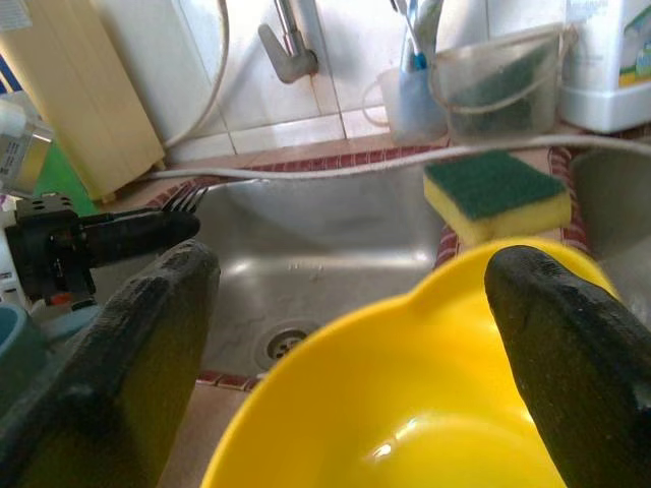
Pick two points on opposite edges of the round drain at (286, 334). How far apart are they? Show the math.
Physical size ≈ 7.9 cm
Edges: (255, 360), (305, 319)
Apparent size = √((305 - 255)² + (360 - 319)²) = 65 px
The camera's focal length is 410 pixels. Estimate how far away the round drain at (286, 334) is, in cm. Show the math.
Distance from the camera = focal length · physical size / apparent size = 410 · 7.9 / 65 = 49.8 cm
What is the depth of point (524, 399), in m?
0.086
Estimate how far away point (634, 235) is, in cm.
38.9
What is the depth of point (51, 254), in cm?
25.7
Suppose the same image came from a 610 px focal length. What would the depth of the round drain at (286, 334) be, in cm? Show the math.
Distance from the camera = focal length · physical size / apparent size = 610 · 7.9 / 65 = 74.1 cm
